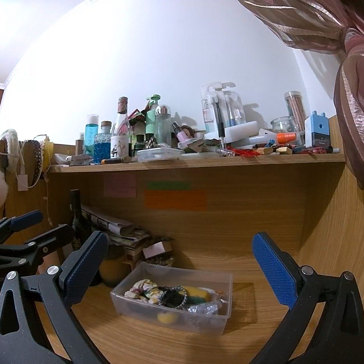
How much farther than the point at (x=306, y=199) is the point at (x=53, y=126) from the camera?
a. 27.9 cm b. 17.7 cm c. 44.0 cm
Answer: a
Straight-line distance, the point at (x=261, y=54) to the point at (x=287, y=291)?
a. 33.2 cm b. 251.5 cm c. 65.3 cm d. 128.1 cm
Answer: c
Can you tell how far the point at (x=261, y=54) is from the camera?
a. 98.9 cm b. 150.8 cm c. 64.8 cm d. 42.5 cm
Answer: d
